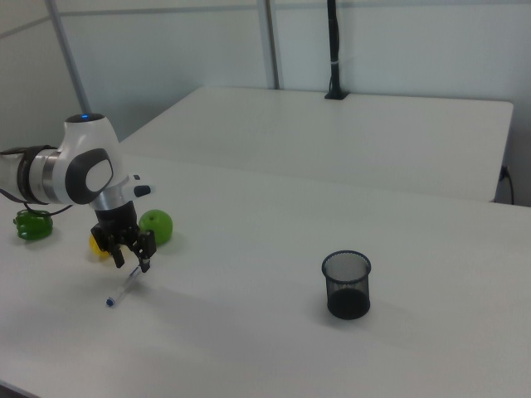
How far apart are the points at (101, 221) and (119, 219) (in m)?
0.038
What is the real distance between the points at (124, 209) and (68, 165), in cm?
18.1
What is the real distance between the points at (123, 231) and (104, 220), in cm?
5.3
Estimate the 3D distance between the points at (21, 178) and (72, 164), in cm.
9.8
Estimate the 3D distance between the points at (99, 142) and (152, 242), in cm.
24.7
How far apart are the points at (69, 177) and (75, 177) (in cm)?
1.0
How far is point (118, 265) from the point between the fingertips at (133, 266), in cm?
3.3
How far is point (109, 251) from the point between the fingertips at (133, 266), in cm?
6.0
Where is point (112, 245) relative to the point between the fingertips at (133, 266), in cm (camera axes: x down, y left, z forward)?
-5.1, 3.3, -4.2
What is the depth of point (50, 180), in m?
0.843
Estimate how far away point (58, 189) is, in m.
0.844
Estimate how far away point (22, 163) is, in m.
0.864
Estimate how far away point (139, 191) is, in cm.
99.4
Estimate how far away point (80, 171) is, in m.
0.846
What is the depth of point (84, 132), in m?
0.884
